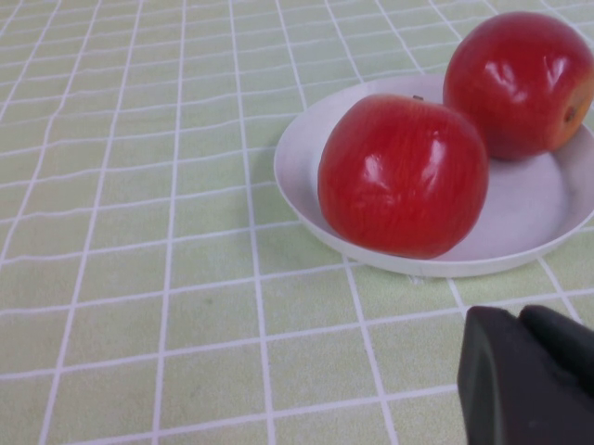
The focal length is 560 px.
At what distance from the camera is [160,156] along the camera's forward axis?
15.27 inches

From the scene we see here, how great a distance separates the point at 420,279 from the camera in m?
0.282

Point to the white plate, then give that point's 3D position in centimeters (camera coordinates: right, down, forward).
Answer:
[520, 209], at (12.4, -1.1, 30.9)

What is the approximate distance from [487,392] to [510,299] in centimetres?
20.6

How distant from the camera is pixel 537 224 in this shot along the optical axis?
0.299 m

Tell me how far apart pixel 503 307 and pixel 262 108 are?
238 mm

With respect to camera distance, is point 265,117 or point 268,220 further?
point 265,117

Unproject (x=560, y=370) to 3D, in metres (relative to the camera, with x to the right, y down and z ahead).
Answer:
(0.040, 0.021, 0.084)

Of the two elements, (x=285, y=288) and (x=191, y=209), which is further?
(x=191, y=209)

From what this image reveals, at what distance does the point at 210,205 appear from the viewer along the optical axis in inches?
13.49

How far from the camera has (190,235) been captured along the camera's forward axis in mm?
324

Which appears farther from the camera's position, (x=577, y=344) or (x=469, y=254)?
(x=469, y=254)

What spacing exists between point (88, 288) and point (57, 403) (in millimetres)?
68

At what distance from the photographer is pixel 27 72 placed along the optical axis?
1.666 feet

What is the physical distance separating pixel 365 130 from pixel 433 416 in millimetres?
126

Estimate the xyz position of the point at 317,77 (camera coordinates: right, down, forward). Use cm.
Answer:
(2.0, -12.3, 45.0)

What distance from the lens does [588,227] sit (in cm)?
29.7

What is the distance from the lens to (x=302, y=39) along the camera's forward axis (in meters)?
0.507
